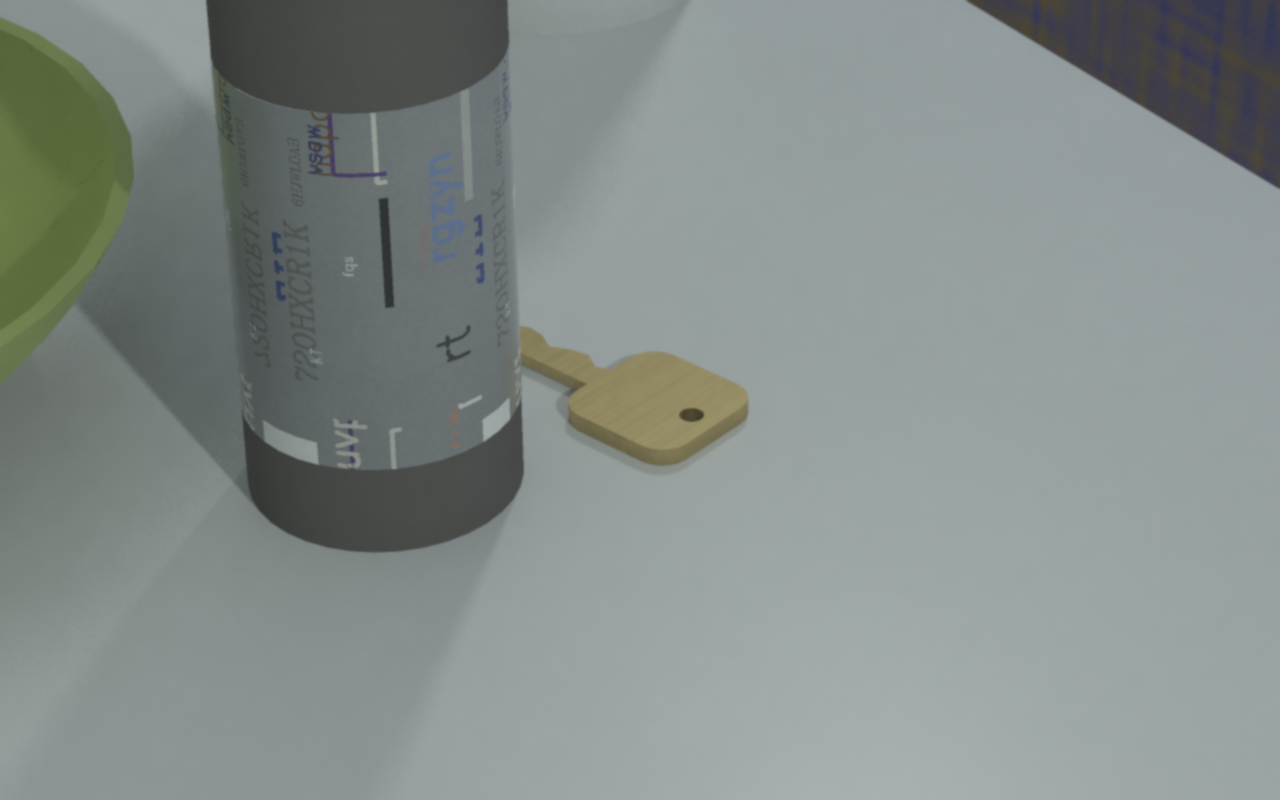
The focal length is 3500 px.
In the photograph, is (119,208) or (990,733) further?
(119,208)

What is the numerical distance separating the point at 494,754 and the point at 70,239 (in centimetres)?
12.6

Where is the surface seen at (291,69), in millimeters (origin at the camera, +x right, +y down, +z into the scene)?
(-48, -45, 481)

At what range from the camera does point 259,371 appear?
20.29 inches

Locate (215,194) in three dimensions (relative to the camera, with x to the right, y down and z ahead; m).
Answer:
(-0.075, -0.036, 0.615)

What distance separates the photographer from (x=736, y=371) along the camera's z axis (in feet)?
1.854

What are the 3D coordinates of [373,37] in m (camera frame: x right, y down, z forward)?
(-0.036, -0.049, 0.477)

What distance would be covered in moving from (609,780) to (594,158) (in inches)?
6.87

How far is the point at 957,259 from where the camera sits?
0.594m

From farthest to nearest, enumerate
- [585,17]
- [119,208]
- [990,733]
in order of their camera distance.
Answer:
[585,17]
[119,208]
[990,733]

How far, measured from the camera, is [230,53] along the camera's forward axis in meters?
0.488

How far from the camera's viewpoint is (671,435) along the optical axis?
1.785ft

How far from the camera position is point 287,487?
523 mm

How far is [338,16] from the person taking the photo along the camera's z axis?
0.476 meters

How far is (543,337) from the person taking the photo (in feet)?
1.868

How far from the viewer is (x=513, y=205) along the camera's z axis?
513mm

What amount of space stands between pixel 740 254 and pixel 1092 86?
0.089 meters

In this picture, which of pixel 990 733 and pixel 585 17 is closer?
pixel 990 733

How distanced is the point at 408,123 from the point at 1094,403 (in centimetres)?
13.2

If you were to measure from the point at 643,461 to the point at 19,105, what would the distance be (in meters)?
0.127

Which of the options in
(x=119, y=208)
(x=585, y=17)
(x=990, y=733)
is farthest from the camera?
(x=585, y=17)

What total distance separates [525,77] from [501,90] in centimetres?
15.4

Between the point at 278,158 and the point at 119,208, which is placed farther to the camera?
the point at 119,208
